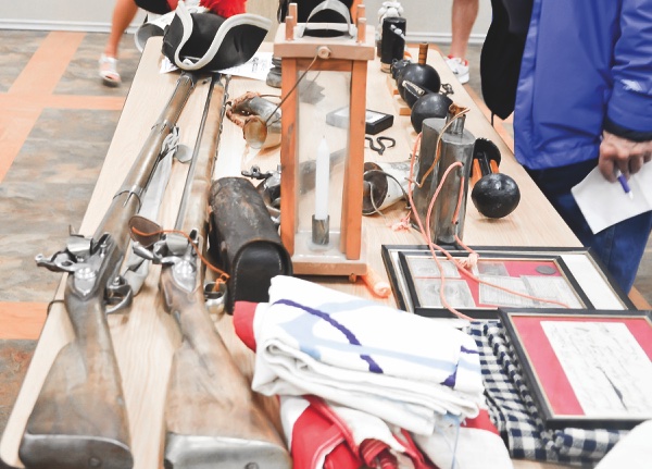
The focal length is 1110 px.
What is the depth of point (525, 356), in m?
1.712
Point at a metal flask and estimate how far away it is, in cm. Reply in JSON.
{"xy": [434, 177], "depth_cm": 205.8}
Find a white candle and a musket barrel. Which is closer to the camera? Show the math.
White candle: at (322, 181), depth ≈ 188.0 cm
Musket barrel: at (145, 162), depth ≈ 218.9 cm
Compare the depths: 188.0 < 218.9
Answer: white candle
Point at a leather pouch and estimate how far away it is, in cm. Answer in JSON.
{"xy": [245, 241], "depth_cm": 180.7}
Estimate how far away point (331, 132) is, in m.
1.895
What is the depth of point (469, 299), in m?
1.904
